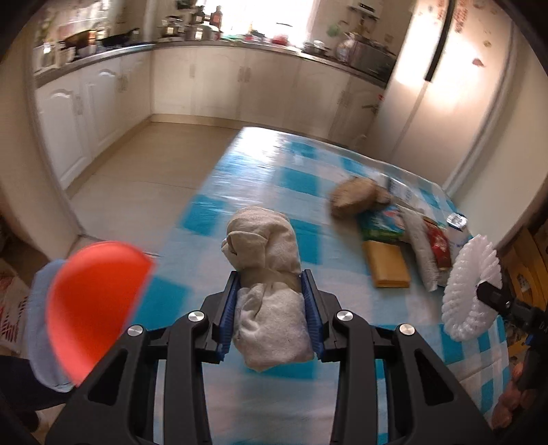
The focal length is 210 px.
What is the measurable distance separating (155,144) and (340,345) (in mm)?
1671

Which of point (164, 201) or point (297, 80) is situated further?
point (297, 80)

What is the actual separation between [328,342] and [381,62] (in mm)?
2024

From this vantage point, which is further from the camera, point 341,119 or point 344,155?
point 341,119

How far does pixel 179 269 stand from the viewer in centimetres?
16.8

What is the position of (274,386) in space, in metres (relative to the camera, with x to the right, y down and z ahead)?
(0.003, 0.117, 0.118)

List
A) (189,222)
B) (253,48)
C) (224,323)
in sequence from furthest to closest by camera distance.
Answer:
(253,48) > (189,222) > (224,323)

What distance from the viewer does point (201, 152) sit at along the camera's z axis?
1347mm

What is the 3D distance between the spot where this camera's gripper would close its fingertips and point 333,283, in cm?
8.9

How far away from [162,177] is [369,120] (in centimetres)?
163.3

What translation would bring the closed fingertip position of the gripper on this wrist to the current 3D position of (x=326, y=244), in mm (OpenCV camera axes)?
(62, -12, 96)

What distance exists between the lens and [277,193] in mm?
269

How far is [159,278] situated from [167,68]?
6.096ft

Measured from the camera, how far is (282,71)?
128.1cm

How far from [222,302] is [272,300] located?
0.022m

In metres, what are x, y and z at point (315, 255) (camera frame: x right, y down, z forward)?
(0.046, 0.033, 0.212)

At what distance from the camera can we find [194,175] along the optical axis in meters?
1.176

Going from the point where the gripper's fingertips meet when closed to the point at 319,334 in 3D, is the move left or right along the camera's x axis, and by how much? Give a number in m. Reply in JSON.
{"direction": "right", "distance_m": 0.019}

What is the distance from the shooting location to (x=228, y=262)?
185mm

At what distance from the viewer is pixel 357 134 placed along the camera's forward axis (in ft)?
5.248

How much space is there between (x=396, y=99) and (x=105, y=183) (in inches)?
70.96

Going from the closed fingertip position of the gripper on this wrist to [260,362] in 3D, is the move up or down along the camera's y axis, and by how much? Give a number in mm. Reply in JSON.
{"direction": "down", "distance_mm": 21}

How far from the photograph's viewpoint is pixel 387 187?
29.1 centimetres

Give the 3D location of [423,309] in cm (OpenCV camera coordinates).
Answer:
(18.1, 10.1, 18.5)

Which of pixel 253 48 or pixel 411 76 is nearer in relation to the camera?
pixel 411 76

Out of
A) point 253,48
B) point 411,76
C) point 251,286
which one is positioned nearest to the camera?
point 251,286

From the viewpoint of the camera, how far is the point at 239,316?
0.088 meters
